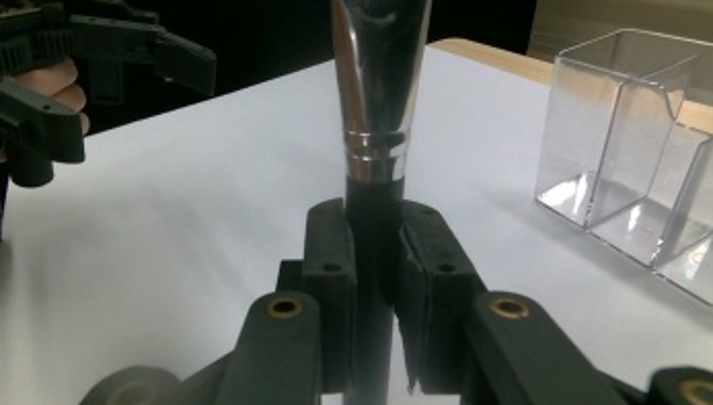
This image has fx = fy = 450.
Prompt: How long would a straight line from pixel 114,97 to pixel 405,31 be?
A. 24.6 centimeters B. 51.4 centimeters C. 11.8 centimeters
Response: A. 24.6 centimeters

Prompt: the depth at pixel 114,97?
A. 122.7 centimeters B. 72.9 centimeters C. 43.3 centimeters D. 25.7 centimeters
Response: D. 25.7 centimeters

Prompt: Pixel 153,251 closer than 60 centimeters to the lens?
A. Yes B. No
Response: A. Yes

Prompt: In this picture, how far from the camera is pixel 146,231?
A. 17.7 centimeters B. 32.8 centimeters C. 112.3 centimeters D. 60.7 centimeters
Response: B. 32.8 centimeters

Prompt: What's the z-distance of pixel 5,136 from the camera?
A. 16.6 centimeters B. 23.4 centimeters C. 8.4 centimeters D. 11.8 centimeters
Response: A. 16.6 centimeters

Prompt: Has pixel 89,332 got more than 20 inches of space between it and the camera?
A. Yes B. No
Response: B. No

